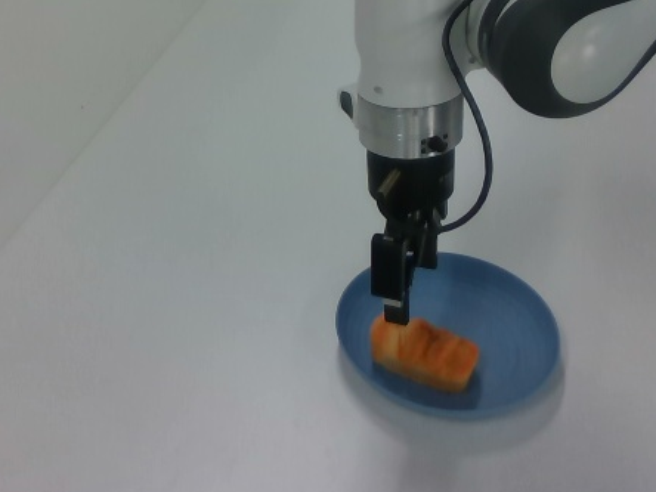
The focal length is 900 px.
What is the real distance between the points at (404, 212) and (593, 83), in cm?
20.2
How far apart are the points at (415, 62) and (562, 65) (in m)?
0.114
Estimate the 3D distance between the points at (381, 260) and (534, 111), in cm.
18.5
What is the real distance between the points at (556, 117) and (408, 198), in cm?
14.7
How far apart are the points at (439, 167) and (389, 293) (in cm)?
11.7
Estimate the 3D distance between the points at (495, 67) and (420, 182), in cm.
12.7
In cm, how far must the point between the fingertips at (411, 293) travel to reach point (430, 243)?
5.3
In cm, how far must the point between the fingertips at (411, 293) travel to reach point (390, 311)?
6.1
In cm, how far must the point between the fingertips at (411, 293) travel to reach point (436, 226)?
7.0
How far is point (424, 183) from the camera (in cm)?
75.4
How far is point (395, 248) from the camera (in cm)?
75.4
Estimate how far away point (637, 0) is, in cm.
61.9
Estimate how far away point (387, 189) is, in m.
0.767
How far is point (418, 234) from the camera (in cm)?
79.1
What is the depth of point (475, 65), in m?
0.733
